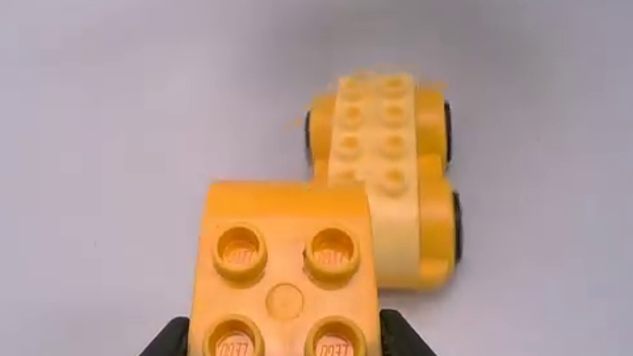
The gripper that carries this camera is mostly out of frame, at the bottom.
For the fingertips to meet the curved orange-yellow block, what sideways, vertical and forward/back shift is required? Report lengths in mm. Positive means left and up and forward. 0, 13, -2
